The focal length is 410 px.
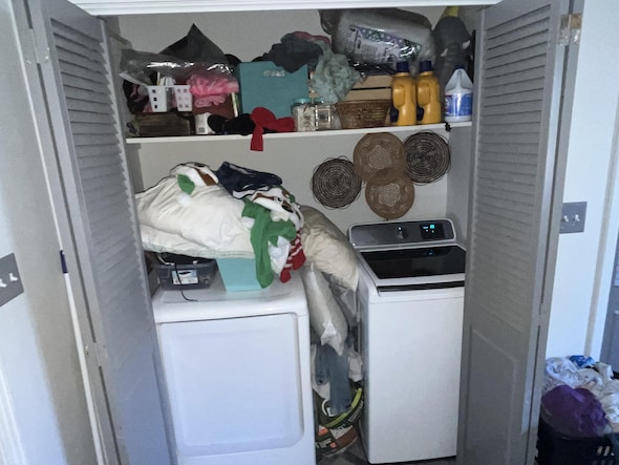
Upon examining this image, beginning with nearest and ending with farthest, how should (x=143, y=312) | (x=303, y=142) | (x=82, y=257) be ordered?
(x=82, y=257)
(x=143, y=312)
(x=303, y=142)

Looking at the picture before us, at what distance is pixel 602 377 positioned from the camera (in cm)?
161

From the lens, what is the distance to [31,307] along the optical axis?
1.20 meters

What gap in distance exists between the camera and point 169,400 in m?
1.75

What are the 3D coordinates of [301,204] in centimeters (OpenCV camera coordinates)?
(-5, -17, 242)

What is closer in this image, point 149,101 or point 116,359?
point 116,359

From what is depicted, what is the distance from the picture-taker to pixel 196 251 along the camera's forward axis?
1655 mm

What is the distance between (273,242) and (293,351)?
49 centimetres

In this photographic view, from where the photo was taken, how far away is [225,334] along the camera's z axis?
170cm

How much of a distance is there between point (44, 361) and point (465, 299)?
1533 mm

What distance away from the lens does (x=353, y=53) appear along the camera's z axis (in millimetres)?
1898

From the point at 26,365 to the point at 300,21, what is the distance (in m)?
1.93

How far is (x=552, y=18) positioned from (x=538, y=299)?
80 centimetres

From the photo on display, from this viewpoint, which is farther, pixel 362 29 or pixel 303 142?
pixel 303 142

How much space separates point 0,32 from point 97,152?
383 millimetres

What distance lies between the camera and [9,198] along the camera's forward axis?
44.4 inches

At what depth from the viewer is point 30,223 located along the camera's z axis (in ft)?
3.99

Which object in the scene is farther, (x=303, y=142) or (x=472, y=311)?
(x=303, y=142)

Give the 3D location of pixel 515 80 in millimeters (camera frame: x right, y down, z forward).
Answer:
(641, -473, 1284)

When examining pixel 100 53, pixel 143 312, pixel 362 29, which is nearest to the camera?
pixel 100 53

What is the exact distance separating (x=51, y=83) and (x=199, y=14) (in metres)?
1.33

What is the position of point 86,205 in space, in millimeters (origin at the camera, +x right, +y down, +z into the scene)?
(-608, -74, 1124)

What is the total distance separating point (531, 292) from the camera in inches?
50.3
